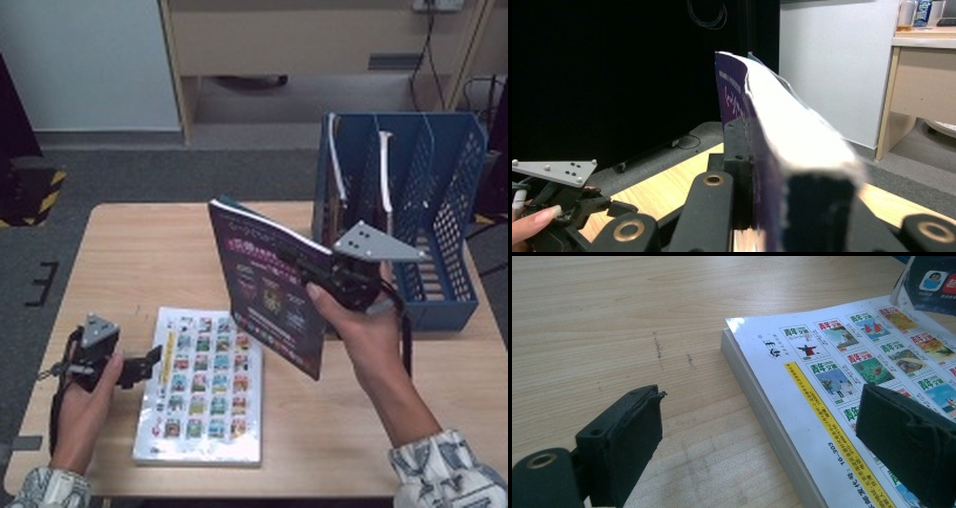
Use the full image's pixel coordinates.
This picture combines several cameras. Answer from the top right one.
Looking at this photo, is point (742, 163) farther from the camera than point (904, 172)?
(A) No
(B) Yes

A

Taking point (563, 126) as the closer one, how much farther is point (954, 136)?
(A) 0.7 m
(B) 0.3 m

B

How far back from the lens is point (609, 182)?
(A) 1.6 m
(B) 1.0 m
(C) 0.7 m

A

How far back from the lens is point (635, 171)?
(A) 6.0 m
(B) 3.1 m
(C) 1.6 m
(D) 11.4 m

C

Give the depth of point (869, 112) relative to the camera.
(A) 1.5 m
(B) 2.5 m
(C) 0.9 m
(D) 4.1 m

A

